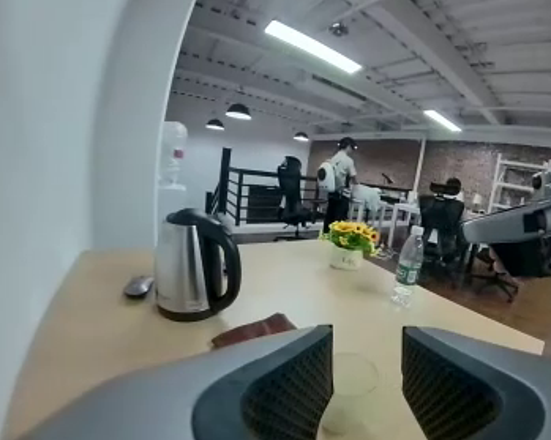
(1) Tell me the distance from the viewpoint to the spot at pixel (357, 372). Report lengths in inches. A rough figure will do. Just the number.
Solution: 11
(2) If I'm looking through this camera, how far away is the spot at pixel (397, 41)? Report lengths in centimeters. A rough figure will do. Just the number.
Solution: 238
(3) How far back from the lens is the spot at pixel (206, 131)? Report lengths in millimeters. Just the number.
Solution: 5769
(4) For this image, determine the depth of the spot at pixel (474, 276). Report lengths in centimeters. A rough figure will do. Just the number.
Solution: 225
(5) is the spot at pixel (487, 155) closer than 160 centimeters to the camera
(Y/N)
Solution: N.
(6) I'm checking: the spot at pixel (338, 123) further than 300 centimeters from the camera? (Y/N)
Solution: Y.
